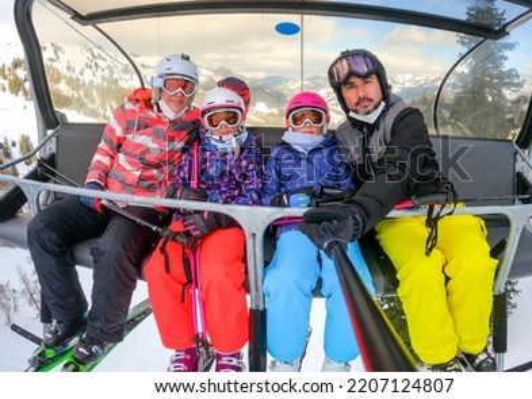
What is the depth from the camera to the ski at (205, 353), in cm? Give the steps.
Edges: (203, 339), (204, 371)
Actual span across the view: about 16.0 cm
Span in pixels = sqrt((204 - 203)^2 + (371 - 339)^2) = 32 px
Focal length: about 480 px
Depth = focal length * actual span / span in pixels = 480 * 16.0 / 32 = 240.0 cm
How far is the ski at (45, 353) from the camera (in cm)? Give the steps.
Edges: (10, 326), (75, 343)
Actual span across the view: about 36.2 cm
Span in pixels = sqrt((75 - 10)^2 + (343 - 326)^2) = 67 px
Depth = focal length * actual span / span in pixels = 480 * 36.2 / 67 = 259.3 cm
